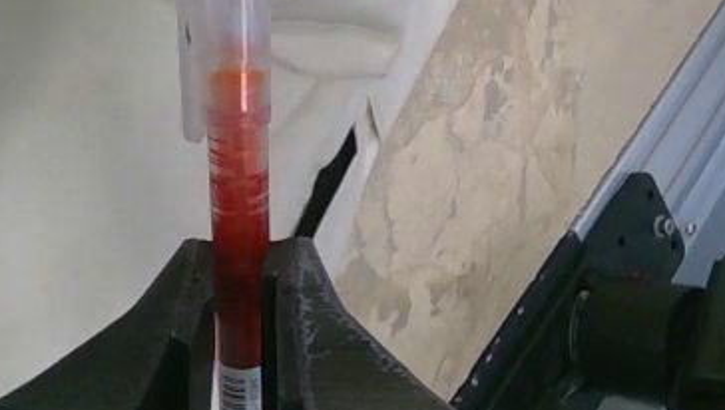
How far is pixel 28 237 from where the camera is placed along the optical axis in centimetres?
21.9

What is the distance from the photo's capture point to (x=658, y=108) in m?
0.551

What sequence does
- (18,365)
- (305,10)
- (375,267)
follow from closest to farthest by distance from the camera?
(18,365) < (305,10) < (375,267)

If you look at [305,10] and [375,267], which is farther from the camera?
[375,267]

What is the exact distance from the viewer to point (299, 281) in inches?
4.70

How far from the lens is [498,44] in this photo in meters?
0.450

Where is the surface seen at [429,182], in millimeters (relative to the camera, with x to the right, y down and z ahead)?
(31, -12, 420)

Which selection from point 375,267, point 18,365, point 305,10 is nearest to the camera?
point 18,365

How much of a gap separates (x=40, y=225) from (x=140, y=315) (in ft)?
0.430

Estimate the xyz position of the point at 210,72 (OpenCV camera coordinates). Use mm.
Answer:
(-24, -21, 130)

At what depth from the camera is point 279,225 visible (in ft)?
0.997

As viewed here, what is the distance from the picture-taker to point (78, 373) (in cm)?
8.6

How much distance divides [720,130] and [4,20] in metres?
0.514

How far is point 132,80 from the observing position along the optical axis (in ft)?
0.803

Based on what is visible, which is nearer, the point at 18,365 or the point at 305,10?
the point at 18,365

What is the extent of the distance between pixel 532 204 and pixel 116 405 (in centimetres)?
41.3

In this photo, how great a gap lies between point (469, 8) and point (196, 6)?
32.3 cm

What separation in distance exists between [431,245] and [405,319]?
1.48 inches

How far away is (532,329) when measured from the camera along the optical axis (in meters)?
0.469

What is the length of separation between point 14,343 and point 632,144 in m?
0.409

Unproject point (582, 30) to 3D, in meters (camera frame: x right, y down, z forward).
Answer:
(0.126, -0.102, 0.498)

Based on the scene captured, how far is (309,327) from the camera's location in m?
0.102
